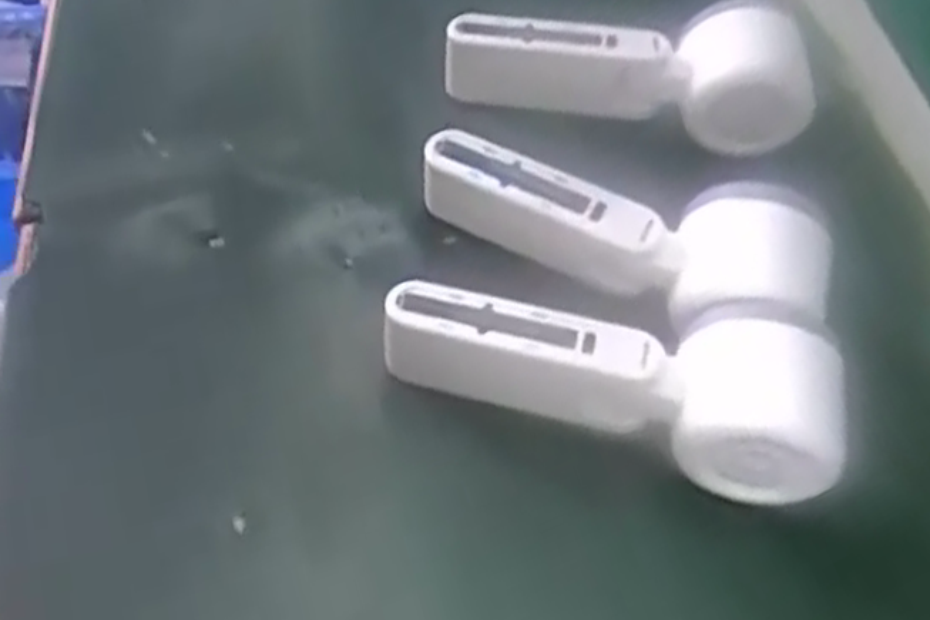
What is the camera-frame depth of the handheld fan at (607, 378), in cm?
40.7
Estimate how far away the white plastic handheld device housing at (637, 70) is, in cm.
51.2
